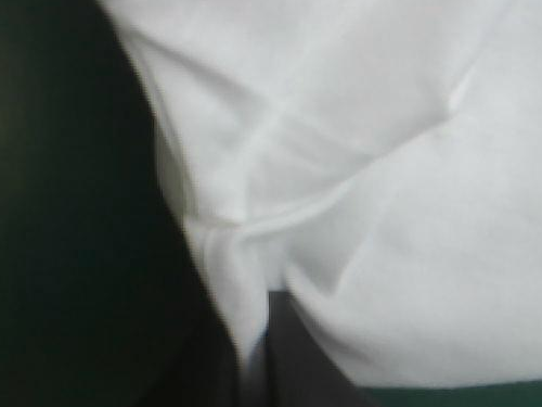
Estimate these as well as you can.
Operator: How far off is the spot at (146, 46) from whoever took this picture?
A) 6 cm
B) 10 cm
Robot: B
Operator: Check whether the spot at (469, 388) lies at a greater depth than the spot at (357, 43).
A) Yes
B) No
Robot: A
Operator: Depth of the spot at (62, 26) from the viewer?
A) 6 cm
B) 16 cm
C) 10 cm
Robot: C
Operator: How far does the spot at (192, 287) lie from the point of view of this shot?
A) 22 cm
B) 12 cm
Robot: B
